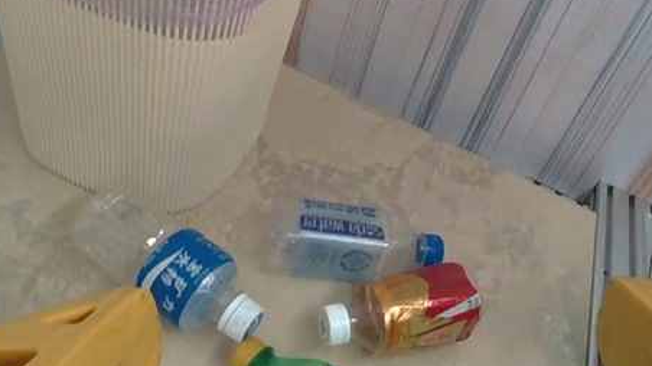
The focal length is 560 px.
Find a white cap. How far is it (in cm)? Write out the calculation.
Pixel: (241, 317)
Edges: (227, 309), (256, 328)
Size in pixels = sqrt((256 - 227)^2 + (328 - 309)^2) = 35 px
Physical size: about 2.5 cm
Distance from the camera = focal length * physical size / size in pixels = 560 * 2.5 / 35 = 40.0 cm
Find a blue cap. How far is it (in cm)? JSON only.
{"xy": [430, 245], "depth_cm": 52.1}
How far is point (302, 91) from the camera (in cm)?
73.1
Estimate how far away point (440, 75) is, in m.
0.77
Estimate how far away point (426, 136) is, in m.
0.73
